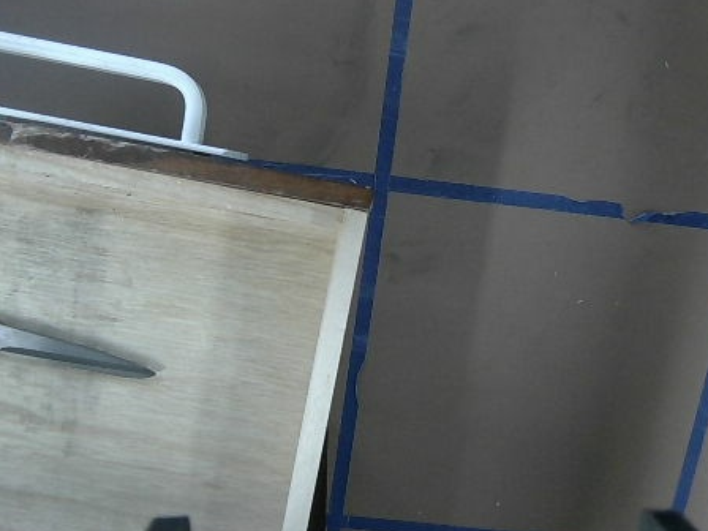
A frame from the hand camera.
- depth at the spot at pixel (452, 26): 17.1 inches
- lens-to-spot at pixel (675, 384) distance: 19.3 inches
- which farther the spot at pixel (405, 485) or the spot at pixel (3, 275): The spot at pixel (405, 485)
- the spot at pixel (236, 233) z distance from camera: 13.7 inches
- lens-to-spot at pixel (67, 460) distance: 14.1 inches
